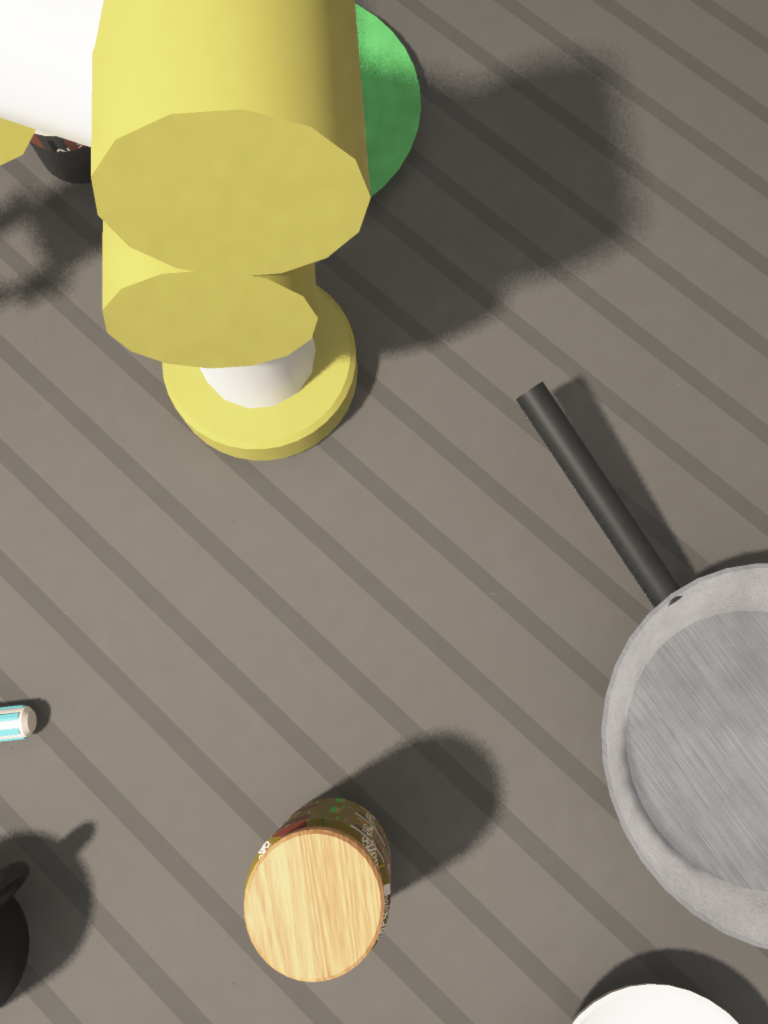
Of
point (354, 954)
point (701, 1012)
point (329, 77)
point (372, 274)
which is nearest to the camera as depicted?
point (329, 77)

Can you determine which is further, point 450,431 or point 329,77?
point 450,431

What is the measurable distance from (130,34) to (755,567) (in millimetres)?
474

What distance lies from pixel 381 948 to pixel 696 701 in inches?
10.63

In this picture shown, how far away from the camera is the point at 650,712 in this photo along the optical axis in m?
0.567

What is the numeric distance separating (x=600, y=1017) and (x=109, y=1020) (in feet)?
1.031

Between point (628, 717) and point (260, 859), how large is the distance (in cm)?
27.5

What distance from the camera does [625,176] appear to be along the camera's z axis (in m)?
0.671

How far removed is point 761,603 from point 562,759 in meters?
0.179

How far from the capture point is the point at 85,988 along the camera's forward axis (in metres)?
0.532

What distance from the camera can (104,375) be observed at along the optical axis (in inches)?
24.94

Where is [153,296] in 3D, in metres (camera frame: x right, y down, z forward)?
(-0.111, -0.103, 0.392)

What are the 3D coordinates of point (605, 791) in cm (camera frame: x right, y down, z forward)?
(15.1, 19.1, 55.8)

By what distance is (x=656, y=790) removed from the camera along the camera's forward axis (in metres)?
0.554

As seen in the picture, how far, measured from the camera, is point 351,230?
35.1 centimetres

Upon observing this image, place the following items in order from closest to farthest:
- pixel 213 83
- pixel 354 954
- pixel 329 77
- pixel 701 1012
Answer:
pixel 213 83
pixel 329 77
pixel 354 954
pixel 701 1012

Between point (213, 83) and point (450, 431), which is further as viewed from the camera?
point (450, 431)

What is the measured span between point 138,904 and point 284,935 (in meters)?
0.177

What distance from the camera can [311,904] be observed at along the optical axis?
1.374ft

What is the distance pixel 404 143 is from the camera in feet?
2.173

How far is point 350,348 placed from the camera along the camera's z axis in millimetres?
599

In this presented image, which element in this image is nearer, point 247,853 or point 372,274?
point 247,853

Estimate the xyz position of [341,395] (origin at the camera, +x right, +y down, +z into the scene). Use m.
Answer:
(-0.031, -0.084, 0.592)
